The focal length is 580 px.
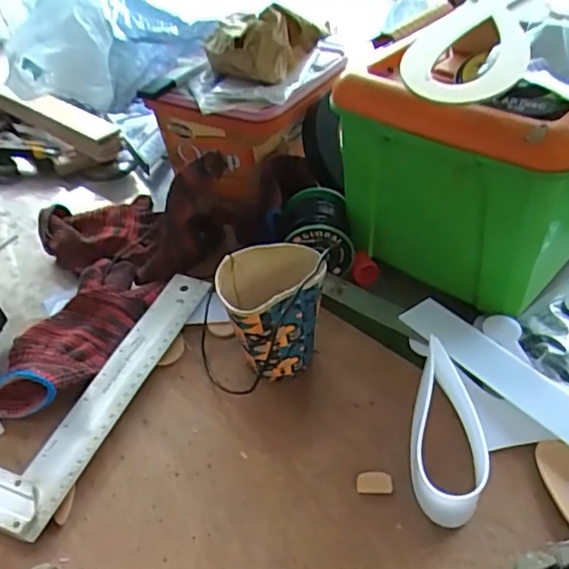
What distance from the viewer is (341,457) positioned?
16.36 inches

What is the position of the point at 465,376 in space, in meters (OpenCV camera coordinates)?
(0.144, 0.073, 0.458)

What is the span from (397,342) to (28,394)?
0.991 feet

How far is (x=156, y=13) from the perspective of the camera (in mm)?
652

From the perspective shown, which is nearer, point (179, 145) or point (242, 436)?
point (242, 436)

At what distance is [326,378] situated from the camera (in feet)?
1.532

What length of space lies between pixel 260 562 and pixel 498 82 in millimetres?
351

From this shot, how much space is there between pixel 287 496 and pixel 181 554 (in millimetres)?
78

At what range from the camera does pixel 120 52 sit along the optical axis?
601mm

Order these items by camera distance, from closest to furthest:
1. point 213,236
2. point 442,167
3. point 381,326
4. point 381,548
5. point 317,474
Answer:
point 381,548, point 317,474, point 442,167, point 381,326, point 213,236

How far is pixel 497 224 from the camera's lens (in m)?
0.448

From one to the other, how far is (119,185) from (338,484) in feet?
1.664

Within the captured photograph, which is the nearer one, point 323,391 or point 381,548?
point 381,548

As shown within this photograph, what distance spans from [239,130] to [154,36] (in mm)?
153

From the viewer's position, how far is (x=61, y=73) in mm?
586

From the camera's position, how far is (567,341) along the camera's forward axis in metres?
0.468

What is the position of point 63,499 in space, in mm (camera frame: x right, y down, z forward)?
(-153, 149, 398)

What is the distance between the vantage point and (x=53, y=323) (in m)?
0.513

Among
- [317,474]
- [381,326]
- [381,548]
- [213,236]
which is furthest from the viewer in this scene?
[213,236]

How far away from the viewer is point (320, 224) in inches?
21.10

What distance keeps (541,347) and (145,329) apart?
32.9 cm

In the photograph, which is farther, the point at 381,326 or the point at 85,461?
the point at 381,326

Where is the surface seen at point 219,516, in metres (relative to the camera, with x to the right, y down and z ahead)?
(-0.044, 0.157, 0.390)
